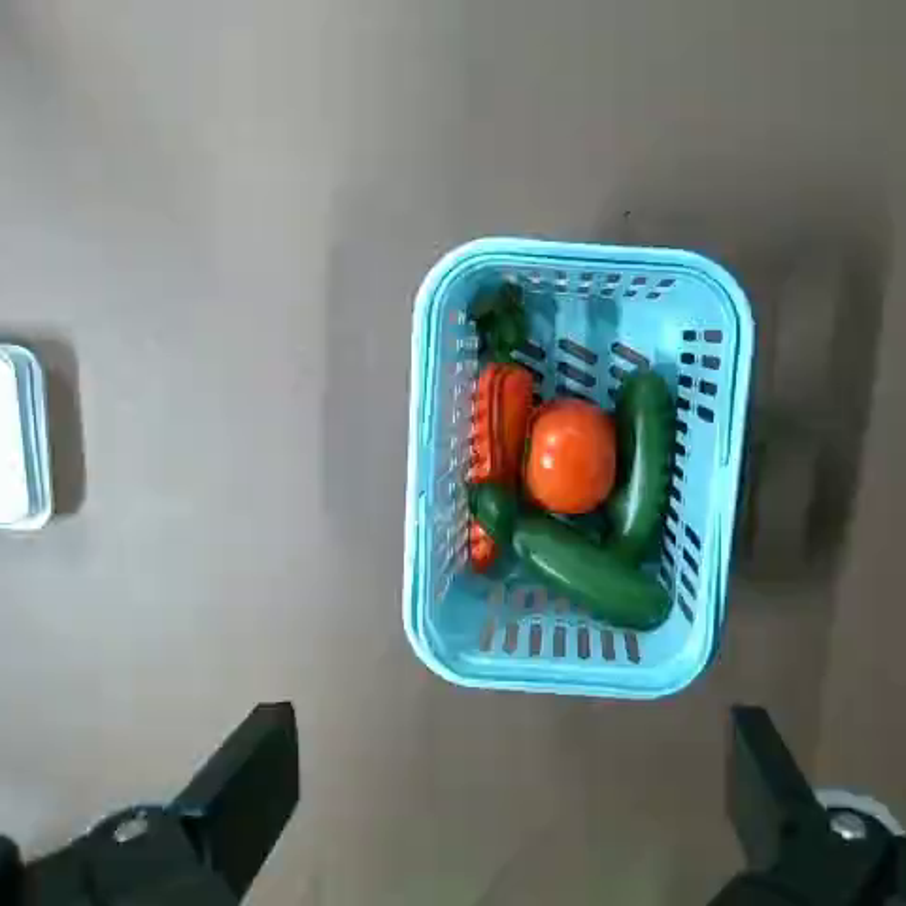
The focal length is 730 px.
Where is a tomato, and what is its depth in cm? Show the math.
Pixel: (572, 459)
Edge pixels: (570, 399), (570, 514)
Size in the image = 514 - 399 = 115 px
True size ≈ 8.2 cm
Distance from the camera = focal length × true size / size in the image = 730 × 8.2 / 115 = 52.1 cm
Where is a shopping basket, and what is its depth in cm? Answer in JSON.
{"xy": [716, 474], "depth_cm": 44.2}
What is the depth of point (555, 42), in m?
0.54
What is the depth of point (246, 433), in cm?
59.0
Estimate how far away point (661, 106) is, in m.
0.54
